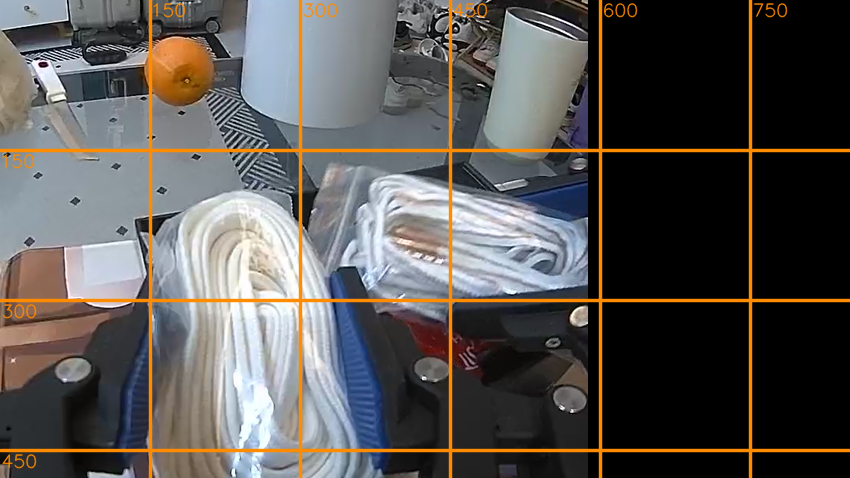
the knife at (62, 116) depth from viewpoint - 15.0 in
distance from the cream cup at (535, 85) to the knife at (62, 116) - 16.4 in
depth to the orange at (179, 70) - 14.8 in
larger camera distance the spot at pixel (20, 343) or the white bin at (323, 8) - the white bin at (323, 8)
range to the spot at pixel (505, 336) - 5.6 in
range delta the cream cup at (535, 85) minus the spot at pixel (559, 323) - 8.5 in
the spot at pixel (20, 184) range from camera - 12.1 in
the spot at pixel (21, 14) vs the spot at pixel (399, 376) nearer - the spot at pixel (399, 376)
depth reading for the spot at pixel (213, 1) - 67.8 in
